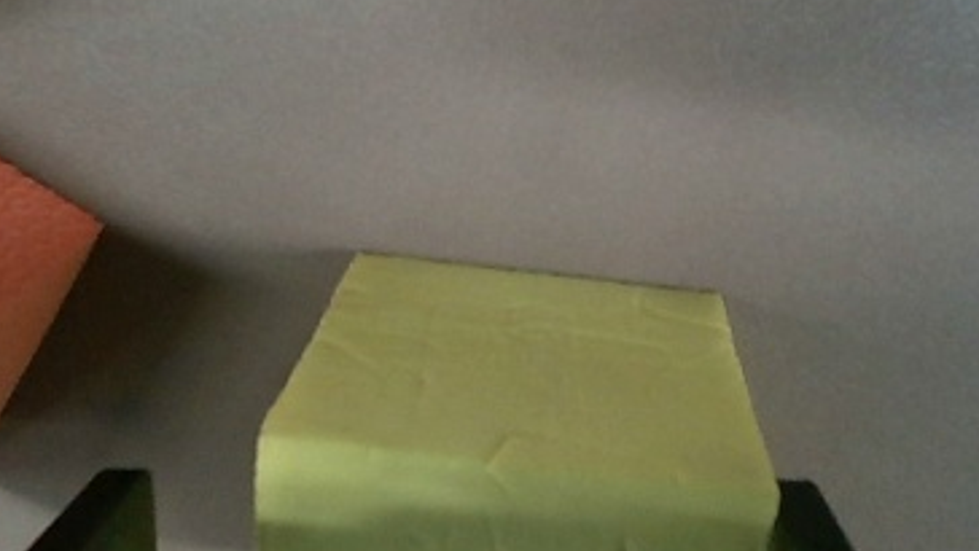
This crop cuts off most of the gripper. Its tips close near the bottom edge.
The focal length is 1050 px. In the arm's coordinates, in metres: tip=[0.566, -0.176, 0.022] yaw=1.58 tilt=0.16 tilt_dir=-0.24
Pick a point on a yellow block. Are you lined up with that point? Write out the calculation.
Yellow block: pixel (509, 520)
Where the gripper would land: (459, 534)
Error right in the picture ~ 0.010 m
Error up in the picture ~ 0.024 m
Picture right, in the arm's axes = (cos(yaw), sin(yaw)) = (cos(1.58), sin(1.58)) = (-0.009, 1.000)
Picture up, in the arm's axes = (-sin(yaw), cos(yaw)) = (-1.000, -0.009)
Move = error right * picture right + error up * picture up = 0.010 * (-0.009, 1.000) + 0.024 * (-1.000, -0.009) = (-0.024, 0.010) m
Goal = tip + move = (0.566, -0.176) + (-0.024, 0.010) = (0.542, -0.166) m
Distance to move = sqrt((-0.024)**2 + 0.010**2) = 0.026 m
Lined up (within 0.02 m)? 0.026 >= 0.02, so no
